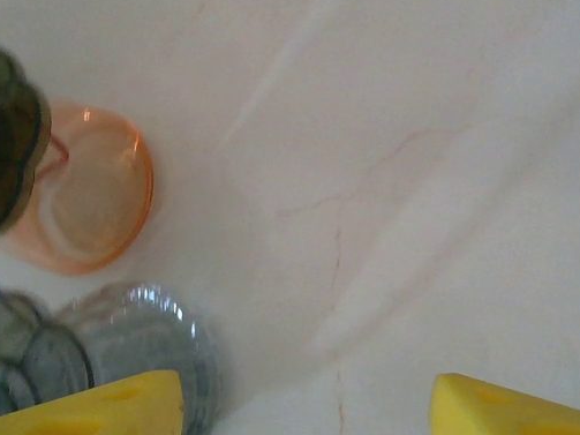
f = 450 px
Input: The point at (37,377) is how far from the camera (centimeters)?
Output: Approximately 15.7 cm.
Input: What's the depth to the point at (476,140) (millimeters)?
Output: Approximately 226 mm.
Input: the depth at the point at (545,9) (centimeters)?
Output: Approximately 22.8 cm.
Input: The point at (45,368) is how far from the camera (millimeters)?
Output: Approximately 159 mm.
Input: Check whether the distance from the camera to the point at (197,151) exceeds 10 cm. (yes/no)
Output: Yes.
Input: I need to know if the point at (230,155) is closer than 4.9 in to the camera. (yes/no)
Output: No.
